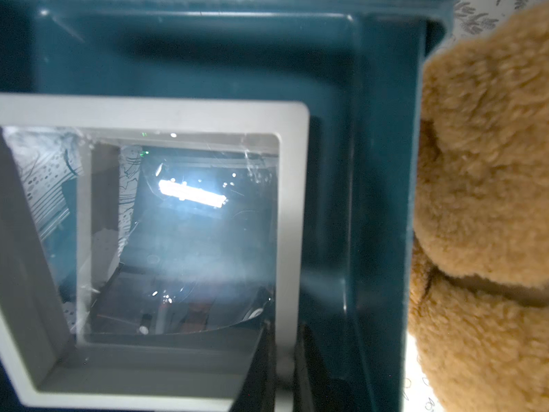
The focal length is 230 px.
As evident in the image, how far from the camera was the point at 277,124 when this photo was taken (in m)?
0.071

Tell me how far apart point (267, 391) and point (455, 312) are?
0.135 metres

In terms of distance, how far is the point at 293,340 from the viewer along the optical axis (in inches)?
3.12

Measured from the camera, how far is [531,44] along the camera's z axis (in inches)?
3.56

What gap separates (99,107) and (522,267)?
0.188 metres

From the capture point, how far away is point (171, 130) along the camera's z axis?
7.3cm

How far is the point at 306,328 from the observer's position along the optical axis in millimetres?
88

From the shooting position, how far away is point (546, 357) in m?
0.104

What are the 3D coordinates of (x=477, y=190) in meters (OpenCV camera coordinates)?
(0.104, -0.008, 0.113)

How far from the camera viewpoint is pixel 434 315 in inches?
5.88

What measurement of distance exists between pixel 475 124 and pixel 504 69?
2.2 centimetres

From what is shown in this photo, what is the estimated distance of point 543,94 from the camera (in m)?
0.087

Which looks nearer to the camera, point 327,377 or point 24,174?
point 327,377

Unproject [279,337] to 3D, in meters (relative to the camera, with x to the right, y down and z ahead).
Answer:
(0.002, 0.042, 0.079)

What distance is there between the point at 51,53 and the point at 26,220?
0.218 feet

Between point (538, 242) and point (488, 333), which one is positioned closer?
point (538, 242)

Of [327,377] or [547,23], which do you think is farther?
[547,23]

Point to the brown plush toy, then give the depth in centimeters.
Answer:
(511, 213), 10.2 centimeters
